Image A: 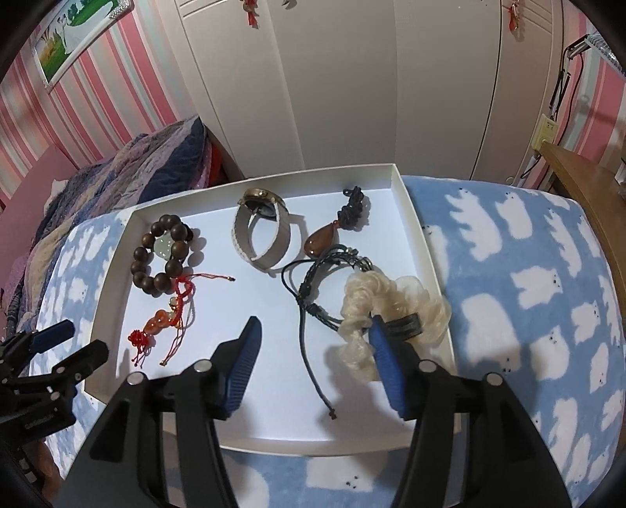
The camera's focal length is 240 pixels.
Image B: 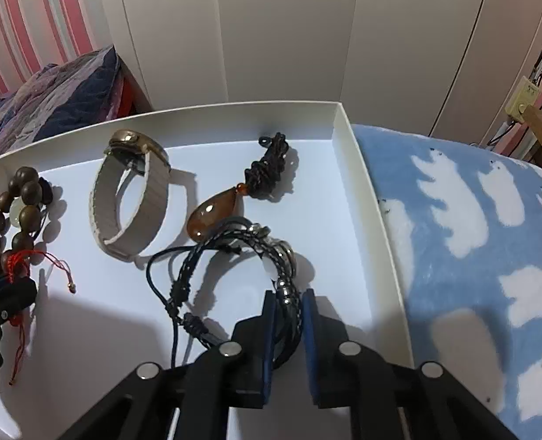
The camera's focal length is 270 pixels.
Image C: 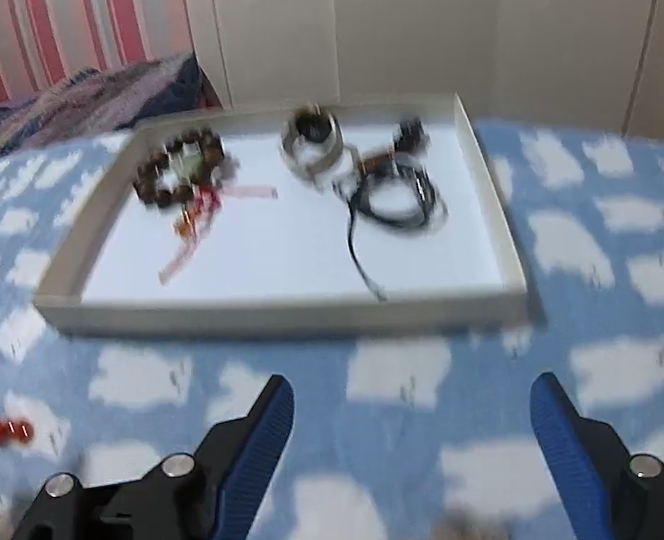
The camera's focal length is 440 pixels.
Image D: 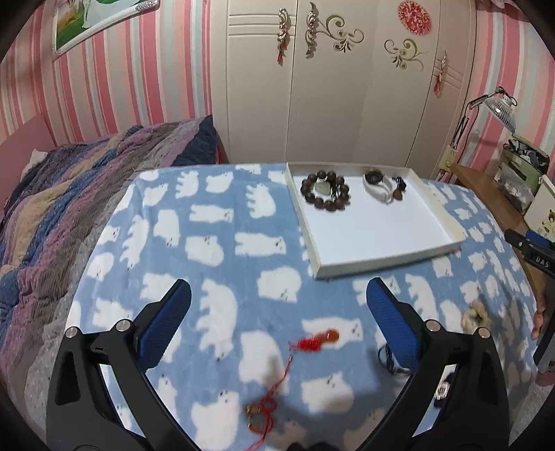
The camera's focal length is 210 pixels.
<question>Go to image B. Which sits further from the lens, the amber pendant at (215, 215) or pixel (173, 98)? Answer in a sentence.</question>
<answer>For pixel (173, 98) versus the amber pendant at (215, 215), the deeper object is pixel (173, 98).</answer>
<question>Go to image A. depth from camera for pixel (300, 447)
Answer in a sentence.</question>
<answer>Seen from the camera, pixel (300, 447) lies at a depth of 124 millimeters.</answer>
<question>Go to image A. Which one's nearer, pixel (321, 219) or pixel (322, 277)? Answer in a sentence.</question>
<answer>From the camera's viewpoint, the closer of pixel (321, 219) and pixel (322, 277) is pixel (322, 277).</answer>
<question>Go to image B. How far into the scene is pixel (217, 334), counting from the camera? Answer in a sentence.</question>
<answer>Pixel (217, 334) is at a depth of 123 millimeters.</answer>
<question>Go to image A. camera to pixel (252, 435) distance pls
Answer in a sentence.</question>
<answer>The depth of pixel (252, 435) is 141 millimeters.</answer>
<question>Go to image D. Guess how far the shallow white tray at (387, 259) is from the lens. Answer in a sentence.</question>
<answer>In camera coordinates, the shallow white tray at (387, 259) has a depth of 270 millimeters.</answer>
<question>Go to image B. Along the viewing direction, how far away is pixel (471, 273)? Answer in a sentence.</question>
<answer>The depth at pixel (471, 273) is 132 millimeters.</answer>
